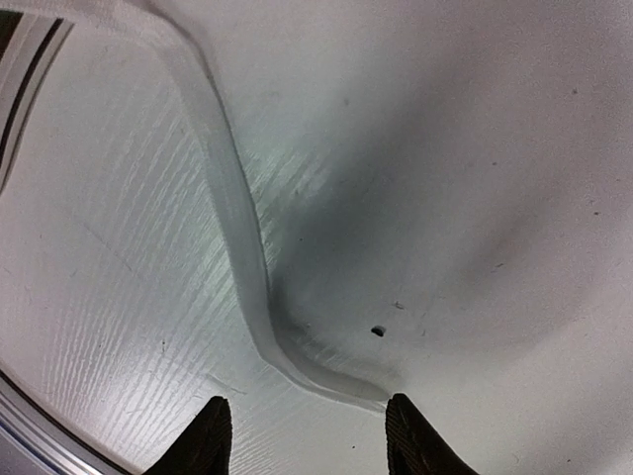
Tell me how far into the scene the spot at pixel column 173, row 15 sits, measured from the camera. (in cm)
8.0 centimetres.
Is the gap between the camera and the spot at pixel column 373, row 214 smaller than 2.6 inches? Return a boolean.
False
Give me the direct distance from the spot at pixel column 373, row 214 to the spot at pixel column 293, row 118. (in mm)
35 millimetres.
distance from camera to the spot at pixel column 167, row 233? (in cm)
10.5 centimetres.
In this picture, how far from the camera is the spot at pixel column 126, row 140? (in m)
0.095 metres.
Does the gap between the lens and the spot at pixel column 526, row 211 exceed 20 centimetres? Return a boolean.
False
